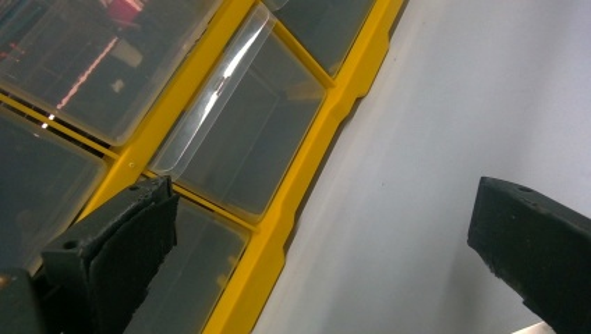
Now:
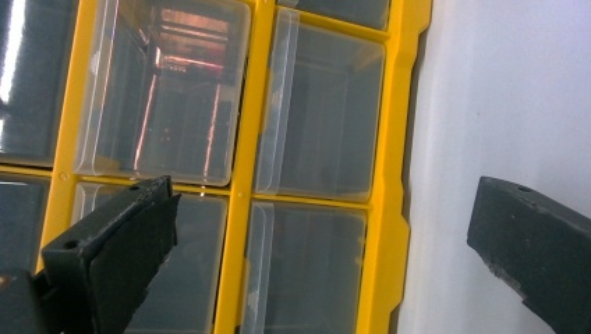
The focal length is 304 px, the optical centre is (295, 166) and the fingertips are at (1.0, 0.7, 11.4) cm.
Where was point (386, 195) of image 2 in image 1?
[278, 224]
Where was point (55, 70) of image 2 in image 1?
out of view
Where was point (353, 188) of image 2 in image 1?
[243, 205]
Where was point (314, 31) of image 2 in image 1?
[278, 44]
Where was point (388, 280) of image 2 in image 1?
[245, 309]
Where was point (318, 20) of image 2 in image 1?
[286, 36]
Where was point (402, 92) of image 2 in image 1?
[325, 137]
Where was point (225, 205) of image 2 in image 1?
[103, 167]
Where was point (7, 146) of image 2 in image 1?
out of view
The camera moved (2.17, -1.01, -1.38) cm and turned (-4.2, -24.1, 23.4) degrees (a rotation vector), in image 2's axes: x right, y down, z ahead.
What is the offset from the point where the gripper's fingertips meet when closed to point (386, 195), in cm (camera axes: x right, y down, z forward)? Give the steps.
Same point in image 1: (278, 224)
Lens distortion: small
Corrected for the turn = (278, 224) rotated by (4.2, 24.1, -23.4) degrees = (429, 180)
Disparity in x = 429 − 386 = 43 px
Pixels from centre = 429 − 295 = 134 px
Depth = (focal length × move right − pixels from centre × move ahead) ÷ disparity = (304 × 2.17 − 134 × (-1.38)) ÷ 43 = (659.68 − (-184.92)) ÷ 43 = 844.6 ÷ 43 = 19.6 cm
Right of the camera = (x − centre x) × depth ÷ focal length = (386 − 295) × 19.6 ÷ 304 = 5.9 cm
Down from the camera = (y − centre y) × depth ÷ focal length = (195 − 166) × 19.6 ÷ 304 = 1.9 cm
From the fingertips = (right, down, depth) − fingertips = (5.9, 1.9, 19.6) − (1.0, 0.7, 11.4) = (4.9, 1.2, 8.2) cm
Between the fingers? no
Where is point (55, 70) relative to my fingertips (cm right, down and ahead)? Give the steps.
Same point in image 1: out of view, so can't triangulate
Estimated depth ≈ 16.7 cm
Right of the camera ≈ -13.4 cm
Down from the camera ≈ -5.4 cm
From the fingertips = (right, down, depth) − fingertips = (-13.4, -5.4, 16.7) − (1.0, 0.7, 11.4) = (-14.4, -6.1, 5.3) cm
Between the fingers? no
